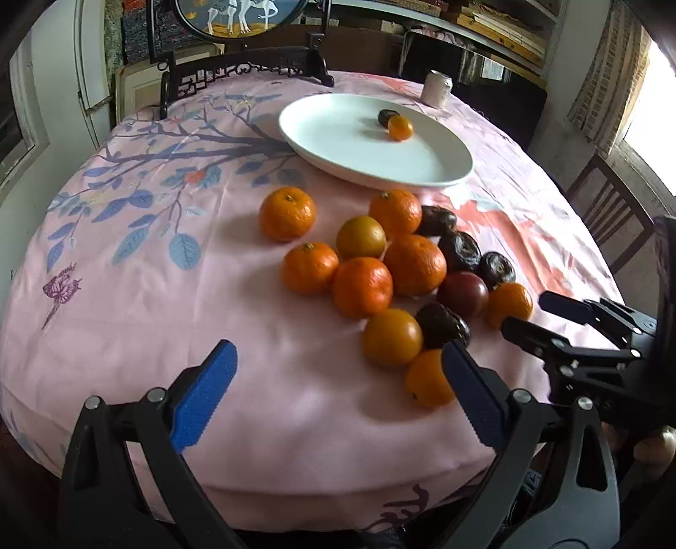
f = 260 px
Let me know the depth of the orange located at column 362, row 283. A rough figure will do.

15 cm

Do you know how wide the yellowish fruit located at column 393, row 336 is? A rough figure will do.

4 cm

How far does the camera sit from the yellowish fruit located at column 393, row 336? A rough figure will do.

14 cm

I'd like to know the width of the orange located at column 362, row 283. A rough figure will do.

4 cm

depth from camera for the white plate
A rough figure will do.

32 cm

